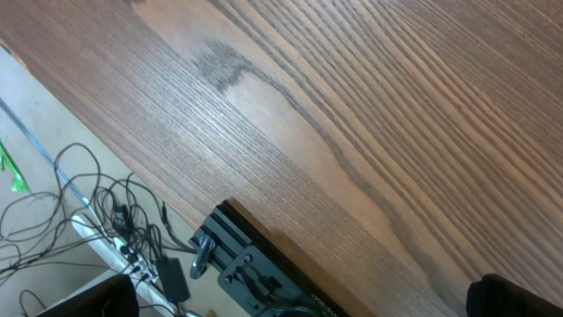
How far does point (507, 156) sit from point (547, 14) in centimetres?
10.4

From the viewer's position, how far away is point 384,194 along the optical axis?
304 millimetres

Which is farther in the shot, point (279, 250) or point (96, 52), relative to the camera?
point (96, 52)

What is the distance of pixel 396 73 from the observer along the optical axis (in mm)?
278

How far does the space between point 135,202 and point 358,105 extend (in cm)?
149.7

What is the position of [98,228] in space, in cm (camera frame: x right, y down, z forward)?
(-85.7, 33.0, 170.8)

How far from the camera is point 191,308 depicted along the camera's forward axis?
1.625 meters

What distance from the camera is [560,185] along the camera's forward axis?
9.89 inches

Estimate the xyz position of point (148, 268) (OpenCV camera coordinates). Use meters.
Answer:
(-0.613, 0.509, 1.660)

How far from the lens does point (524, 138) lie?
25.4 cm

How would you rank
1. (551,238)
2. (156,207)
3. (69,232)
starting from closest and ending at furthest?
1. (551,238)
2. (156,207)
3. (69,232)

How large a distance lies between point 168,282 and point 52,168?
76.2 centimetres

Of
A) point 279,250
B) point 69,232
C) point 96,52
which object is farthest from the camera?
point 69,232

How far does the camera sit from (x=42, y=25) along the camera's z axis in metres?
0.400

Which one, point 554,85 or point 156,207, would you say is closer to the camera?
point 554,85

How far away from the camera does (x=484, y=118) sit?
10.28 inches

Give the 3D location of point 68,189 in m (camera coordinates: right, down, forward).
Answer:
(-0.991, 0.146, 1.717)

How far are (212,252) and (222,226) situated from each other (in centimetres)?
3.4

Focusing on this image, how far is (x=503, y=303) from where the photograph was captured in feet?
0.254

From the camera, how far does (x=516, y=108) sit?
25.1 cm

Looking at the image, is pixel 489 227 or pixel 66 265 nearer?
pixel 489 227

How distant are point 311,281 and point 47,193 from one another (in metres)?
1.840

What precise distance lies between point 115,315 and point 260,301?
0.291 metres
